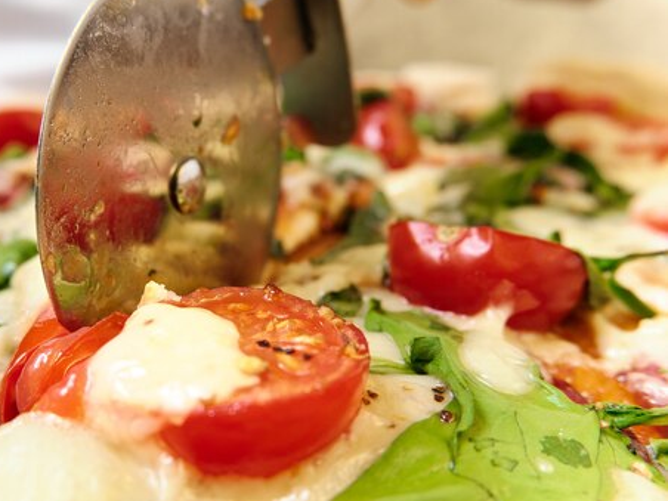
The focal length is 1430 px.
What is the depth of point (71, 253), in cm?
22.6
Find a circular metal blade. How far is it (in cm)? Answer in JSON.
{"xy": [158, 144], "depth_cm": 24.2}
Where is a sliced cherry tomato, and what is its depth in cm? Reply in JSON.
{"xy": [283, 389], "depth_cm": 20.3}
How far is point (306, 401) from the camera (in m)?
0.20
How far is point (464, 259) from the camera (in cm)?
25.8
